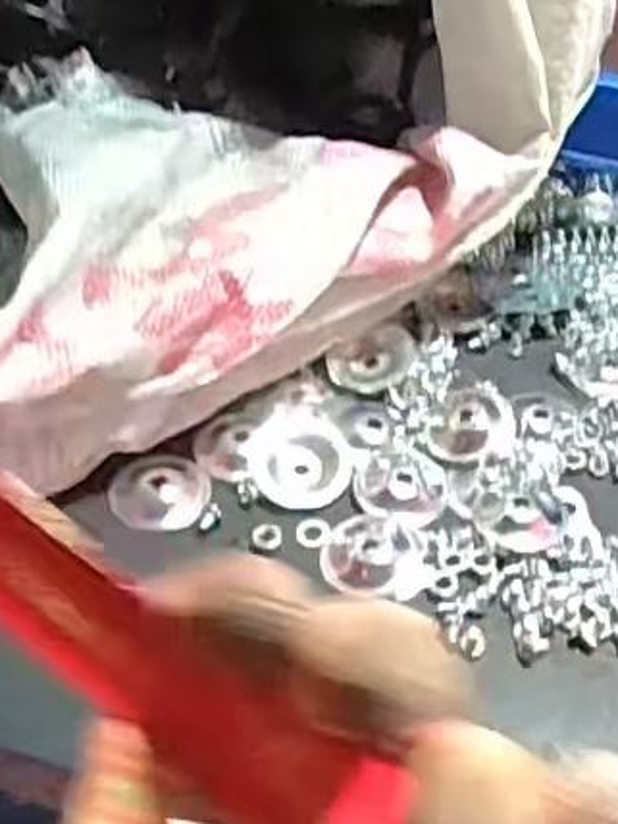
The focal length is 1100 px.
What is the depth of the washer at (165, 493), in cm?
38.0
